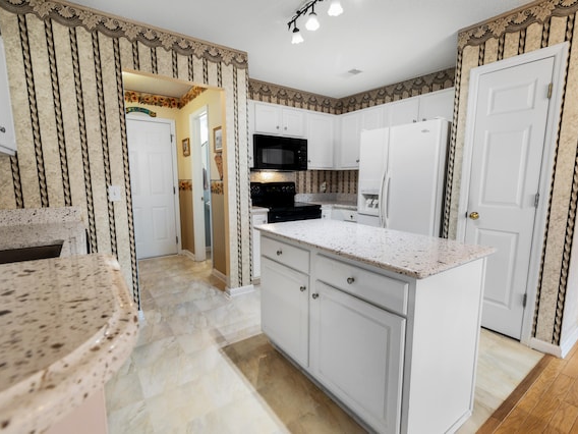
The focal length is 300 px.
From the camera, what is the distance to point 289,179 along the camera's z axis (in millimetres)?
4448

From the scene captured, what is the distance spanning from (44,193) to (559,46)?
373cm

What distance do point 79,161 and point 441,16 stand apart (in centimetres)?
297

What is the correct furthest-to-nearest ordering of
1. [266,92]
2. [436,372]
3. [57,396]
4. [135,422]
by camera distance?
[266,92]
[135,422]
[436,372]
[57,396]

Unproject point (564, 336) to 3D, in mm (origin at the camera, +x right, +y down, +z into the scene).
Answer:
(1988, 862, 2087)

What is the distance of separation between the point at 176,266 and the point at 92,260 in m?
3.78

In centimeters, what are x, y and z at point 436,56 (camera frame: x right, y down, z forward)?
(146, -159, 291)

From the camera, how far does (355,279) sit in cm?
139

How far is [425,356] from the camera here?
124 cm

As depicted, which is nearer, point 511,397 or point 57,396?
point 57,396

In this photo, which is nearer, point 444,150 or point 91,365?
point 91,365

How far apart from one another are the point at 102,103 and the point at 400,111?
3112 millimetres

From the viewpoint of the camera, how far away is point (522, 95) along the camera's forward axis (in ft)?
6.94

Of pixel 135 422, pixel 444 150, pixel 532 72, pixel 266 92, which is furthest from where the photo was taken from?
pixel 266 92

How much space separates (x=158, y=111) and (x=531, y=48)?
4425mm

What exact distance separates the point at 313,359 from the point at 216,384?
2.11 feet

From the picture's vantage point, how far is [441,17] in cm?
224

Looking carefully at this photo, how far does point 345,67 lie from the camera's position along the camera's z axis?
3.28 m

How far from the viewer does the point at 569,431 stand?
1.47 meters

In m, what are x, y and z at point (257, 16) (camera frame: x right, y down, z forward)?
(-0.23, -1.53, 2.30)

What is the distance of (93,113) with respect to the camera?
2.37m

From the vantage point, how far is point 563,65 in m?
1.92

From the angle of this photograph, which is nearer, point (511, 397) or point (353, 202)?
point (511, 397)
